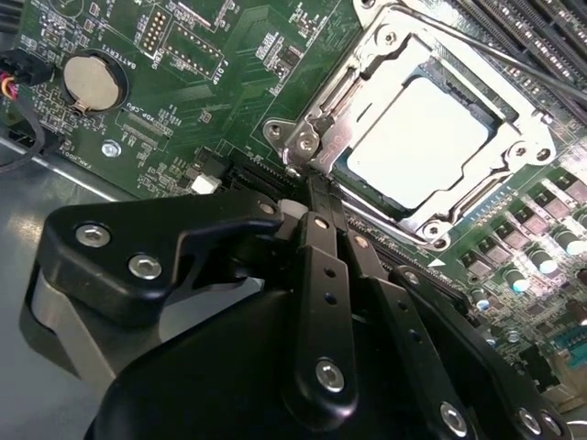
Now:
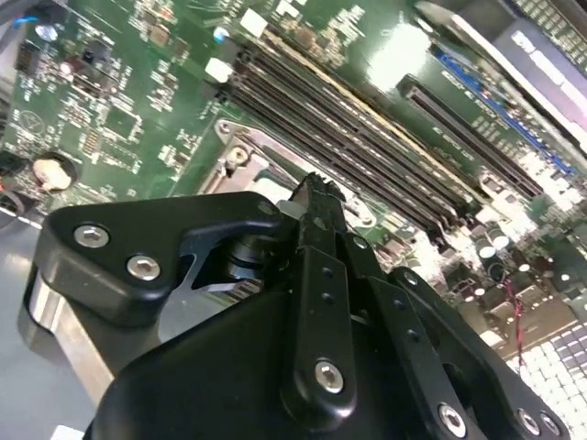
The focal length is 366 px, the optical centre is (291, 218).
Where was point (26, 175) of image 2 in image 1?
[48, 92]
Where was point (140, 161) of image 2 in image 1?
[226, 63]
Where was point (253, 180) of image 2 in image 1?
[403, 83]
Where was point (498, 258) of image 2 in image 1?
out of view
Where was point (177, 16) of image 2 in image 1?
out of view
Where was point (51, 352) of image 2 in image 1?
on the gripper
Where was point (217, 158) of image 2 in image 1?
[347, 52]
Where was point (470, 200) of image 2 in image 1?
out of view
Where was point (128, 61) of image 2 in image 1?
out of view
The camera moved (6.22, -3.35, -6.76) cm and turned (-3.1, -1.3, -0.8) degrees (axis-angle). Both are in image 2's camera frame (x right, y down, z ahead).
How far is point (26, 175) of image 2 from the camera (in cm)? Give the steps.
Match in image 1: (48, 92)
Lens distortion: small
Corrected for the turn = (48, 92) rotated by (3.1, 1.3, 0.8) degrees = (57, 68)
Parallax in y = 68 - 175 = -107 px
Pixels from centre = 68 - 218 = -150 px
Depth = (focal length * move down - pixels from centre * move ahead) / parallax = (366 * (-3.35) - (-150) * (-6.76)) / (-107) = (-1226.1 - 1014) / (-107) = -2240.1 / (-107) = 20.9 cm
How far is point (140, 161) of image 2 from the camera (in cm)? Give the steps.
Match in image 1: (226, 63)
Lens distortion: small
Corrected for the turn = (226, 63) rotated by (3.1, 1.3, 0.8) degrees = (235, 39)
Parallax in y = 39 - 161 = -122 px
Pixels from centre = 39 - 218 = -179 px
Depth = (focal length * move down - pixels from centre * move ahead) / parallax = (366 * (-3.35) - (-179) * (-6.76)) / (-122) = (-1226.1 - 1210.04) / (-122) = -2436.14 / (-122) = 20.0 cm
